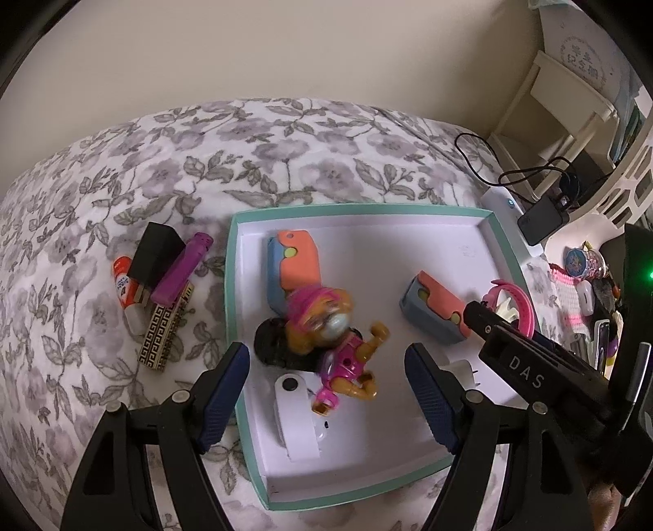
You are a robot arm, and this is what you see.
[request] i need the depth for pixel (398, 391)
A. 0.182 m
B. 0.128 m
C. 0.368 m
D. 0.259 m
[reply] A.
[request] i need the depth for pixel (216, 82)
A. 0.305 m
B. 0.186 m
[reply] A.
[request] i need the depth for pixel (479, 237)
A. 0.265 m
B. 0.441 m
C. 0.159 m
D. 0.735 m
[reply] A.
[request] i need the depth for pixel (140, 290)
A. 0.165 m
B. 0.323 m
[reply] A.
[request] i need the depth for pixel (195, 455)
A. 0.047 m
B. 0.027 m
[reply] A.
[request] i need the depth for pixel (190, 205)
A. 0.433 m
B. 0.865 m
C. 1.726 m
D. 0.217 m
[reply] D.
